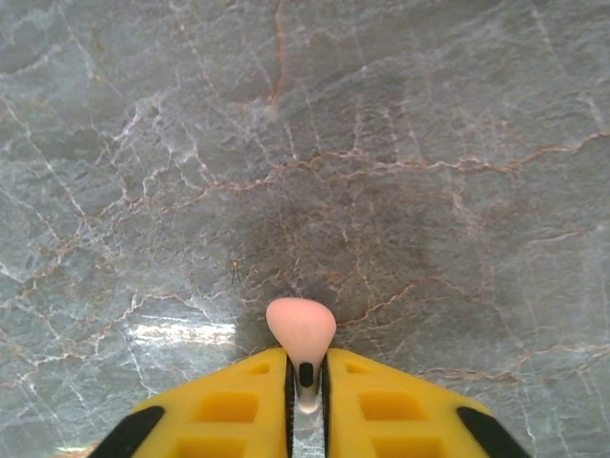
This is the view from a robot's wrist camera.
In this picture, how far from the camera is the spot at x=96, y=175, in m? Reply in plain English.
Approximately 0.088 m.
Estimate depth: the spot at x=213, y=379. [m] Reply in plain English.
I'd say 0.073 m.
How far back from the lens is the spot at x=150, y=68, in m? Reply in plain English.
About 0.081 m from the camera.
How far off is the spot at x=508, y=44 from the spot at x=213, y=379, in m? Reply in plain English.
Best guess: 0.090 m.
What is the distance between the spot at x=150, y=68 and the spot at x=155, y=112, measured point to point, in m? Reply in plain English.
About 0.009 m, straight-line.
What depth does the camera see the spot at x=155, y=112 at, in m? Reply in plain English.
Approximately 0.084 m.
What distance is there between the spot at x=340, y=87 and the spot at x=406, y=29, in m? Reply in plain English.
Straight line: 0.017 m.
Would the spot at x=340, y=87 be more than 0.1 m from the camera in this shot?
no
